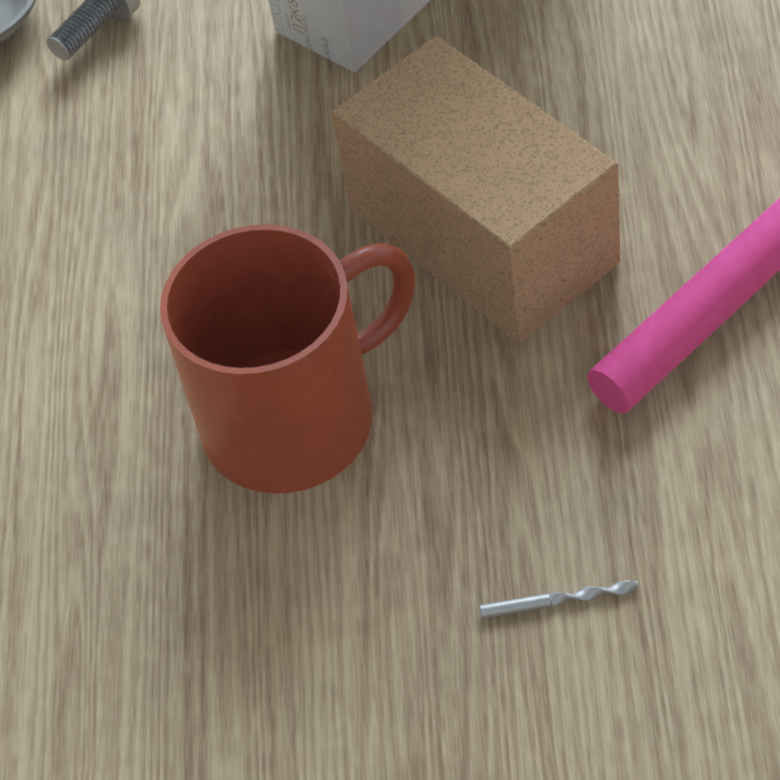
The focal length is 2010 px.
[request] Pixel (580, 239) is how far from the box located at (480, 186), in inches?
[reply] roughly 2.1 inches
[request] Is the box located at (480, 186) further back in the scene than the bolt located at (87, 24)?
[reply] no
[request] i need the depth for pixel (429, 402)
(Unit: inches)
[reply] roughly 36.3 inches
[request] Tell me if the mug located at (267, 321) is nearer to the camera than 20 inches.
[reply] no
